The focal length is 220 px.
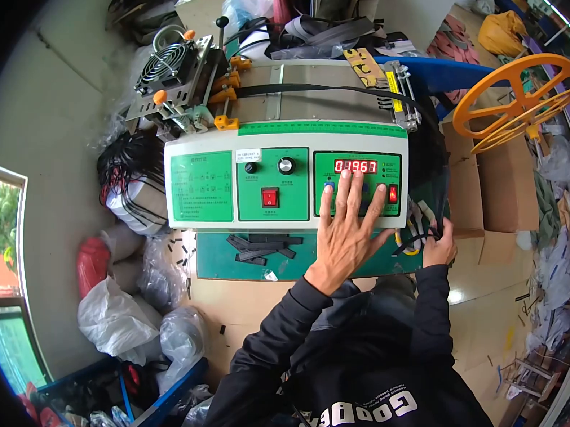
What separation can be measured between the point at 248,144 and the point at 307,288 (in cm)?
23.6

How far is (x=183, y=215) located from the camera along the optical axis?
1.153 ft

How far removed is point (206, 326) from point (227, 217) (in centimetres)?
106.3

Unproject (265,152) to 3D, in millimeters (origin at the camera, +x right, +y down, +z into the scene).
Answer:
(-29, -89, 318)

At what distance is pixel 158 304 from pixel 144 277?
177mm

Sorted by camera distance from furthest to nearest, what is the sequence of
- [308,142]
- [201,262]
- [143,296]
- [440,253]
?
1. [143,296]
2. [201,262]
3. [440,253]
4. [308,142]

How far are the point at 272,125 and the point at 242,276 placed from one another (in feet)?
1.028

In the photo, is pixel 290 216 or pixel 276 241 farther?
pixel 276 241

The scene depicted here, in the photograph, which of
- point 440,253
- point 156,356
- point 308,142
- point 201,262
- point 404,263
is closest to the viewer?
point 308,142

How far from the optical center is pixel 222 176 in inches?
13.03

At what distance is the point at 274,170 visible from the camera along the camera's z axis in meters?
0.322

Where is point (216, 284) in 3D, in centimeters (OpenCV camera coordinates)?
(-46.3, 46.4, 137.1)

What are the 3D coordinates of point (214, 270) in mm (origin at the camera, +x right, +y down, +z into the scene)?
(-160, 124, 466)

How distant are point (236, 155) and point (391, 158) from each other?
232mm

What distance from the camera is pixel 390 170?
303mm

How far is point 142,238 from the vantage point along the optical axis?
113.6cm

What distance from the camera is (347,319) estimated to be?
1.561 ft

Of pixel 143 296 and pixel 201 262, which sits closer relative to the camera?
pixel 201 262

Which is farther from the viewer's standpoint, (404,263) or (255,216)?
(404,263)

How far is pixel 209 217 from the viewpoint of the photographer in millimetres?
350

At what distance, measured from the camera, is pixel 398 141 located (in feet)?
0.963

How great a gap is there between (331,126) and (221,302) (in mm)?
1238

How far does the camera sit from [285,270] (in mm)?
455
